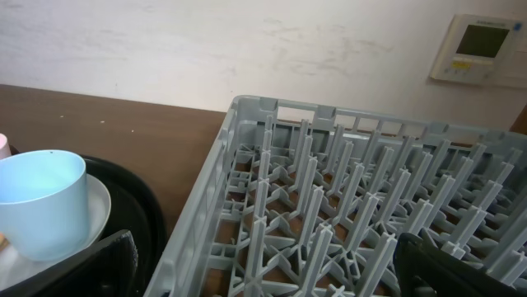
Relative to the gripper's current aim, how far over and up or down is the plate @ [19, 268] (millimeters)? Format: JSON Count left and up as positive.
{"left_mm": 221, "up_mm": -130}
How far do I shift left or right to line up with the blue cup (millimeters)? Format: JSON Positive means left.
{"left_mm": 174}
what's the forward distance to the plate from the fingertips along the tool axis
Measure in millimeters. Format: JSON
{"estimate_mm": 101}
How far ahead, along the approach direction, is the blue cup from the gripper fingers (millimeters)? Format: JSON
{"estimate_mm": 96}
